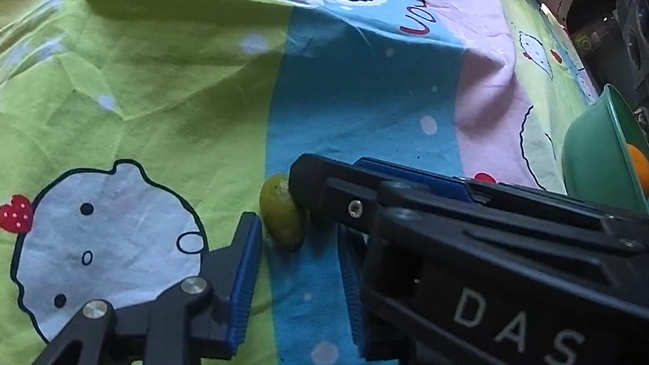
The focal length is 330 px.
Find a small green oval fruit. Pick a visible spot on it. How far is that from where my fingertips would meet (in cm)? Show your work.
Where the fingertips would meet: at (305, 227), depth ≈ 13.1 cm
Small green oval fruit: at (281, 215), depth ≈ 11.8 cm
Forward = object depth - fingertip depth = 11.8 - 13.1 = -1.3 cm
Right of the fingertips ≈ -0.9 cm
Down from the fingertips ≈ -0.8 cm
Total distance = sqrt(forward^2 + right^2 + down^2) = sqrt((-1.3)^2 + (-0.9)^2 + (-0.8)^2) = 1.8 cm
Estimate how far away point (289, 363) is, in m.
0.103
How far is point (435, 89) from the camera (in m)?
0.187
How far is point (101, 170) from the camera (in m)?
0.098
